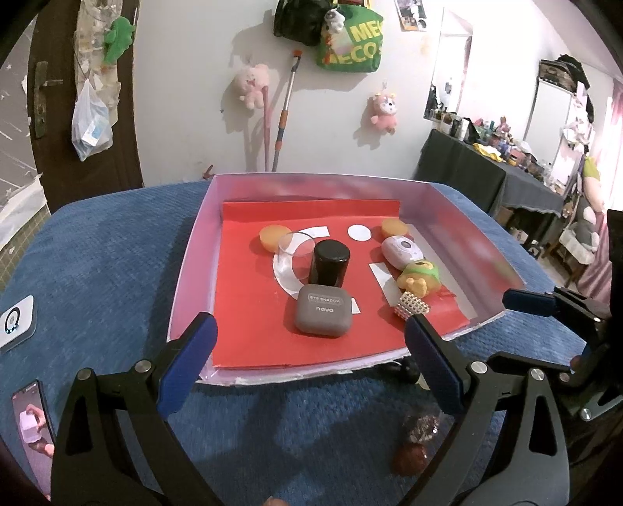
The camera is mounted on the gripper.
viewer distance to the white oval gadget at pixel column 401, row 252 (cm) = 26.0
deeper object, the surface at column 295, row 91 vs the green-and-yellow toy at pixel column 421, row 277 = surface at column 295, row 91
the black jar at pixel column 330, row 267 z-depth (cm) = 21.5
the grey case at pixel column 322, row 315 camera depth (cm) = 19.2
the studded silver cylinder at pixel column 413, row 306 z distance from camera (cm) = 20.3
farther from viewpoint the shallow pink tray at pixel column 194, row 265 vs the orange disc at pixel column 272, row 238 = orange disc
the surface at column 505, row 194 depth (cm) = 91.3
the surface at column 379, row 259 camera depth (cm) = 28.5
